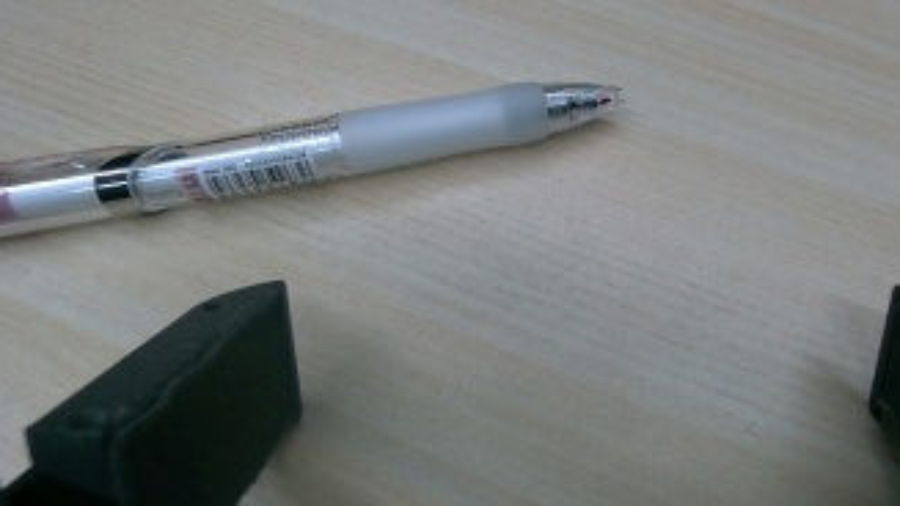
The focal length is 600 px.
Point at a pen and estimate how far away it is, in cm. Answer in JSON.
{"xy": [39, 193], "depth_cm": 10.9}
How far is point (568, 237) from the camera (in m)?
0.12
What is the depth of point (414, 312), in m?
0.11
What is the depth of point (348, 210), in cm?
11.8
